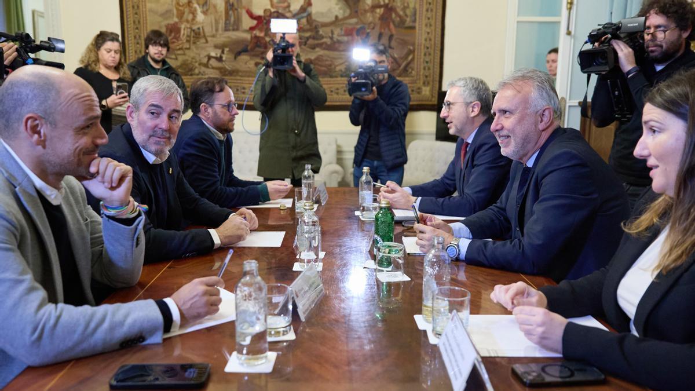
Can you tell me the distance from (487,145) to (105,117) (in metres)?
2.77

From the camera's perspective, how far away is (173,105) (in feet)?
8.04

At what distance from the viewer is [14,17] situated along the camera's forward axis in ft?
17.2

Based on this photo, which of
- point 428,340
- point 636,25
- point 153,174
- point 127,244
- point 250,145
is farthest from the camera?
point 250,145

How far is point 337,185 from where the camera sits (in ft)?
19.4

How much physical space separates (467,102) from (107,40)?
9.32ft

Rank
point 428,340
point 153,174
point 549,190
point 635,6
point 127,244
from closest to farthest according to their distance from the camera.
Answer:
1. point 428,340
2. point 127,244
3. point 549,190
4. point 153,174
5. point 635,6

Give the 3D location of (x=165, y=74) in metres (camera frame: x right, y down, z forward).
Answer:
(-1.53, -1.02, 4.88)

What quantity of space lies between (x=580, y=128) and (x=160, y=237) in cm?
391

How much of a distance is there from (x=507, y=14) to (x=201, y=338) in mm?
5468

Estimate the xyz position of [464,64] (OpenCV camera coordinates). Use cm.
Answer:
(123, -138, 612)

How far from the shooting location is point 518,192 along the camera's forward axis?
7.62 ft

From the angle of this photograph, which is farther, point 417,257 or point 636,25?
point 636,25

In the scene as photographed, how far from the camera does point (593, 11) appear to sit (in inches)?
177

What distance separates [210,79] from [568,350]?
2.66m

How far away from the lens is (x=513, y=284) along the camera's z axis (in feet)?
4.92

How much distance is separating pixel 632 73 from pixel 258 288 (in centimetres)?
243

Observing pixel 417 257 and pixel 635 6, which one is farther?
pixel 635 6

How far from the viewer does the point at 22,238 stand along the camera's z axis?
1.30 meters

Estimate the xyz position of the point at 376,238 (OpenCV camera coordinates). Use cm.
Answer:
(10, 15, 206)

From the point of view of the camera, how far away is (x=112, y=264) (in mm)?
1617

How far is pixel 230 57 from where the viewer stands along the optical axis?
19.9 ft

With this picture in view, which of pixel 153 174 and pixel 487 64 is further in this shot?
pixel 487 64
